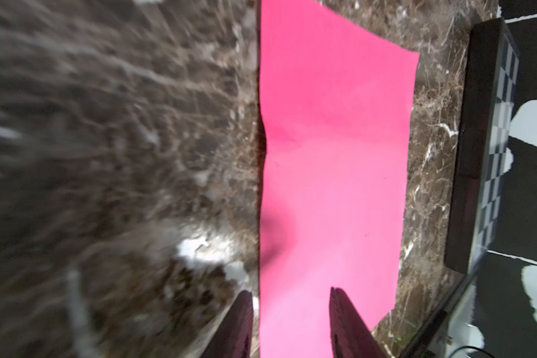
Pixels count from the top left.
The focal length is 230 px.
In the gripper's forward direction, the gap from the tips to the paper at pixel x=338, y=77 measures 7.3 centimetres.
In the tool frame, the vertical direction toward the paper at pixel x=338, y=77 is up.
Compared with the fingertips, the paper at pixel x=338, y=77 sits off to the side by 2.8 centimetres right.
